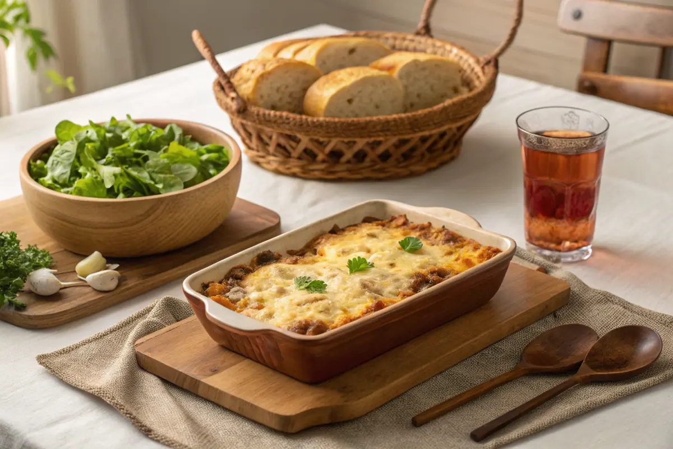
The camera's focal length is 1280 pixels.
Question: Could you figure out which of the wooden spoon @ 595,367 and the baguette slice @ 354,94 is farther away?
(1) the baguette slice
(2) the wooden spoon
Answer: 1

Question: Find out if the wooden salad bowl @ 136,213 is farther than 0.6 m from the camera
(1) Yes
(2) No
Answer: 1

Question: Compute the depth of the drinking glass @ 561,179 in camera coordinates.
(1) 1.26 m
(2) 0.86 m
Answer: 1

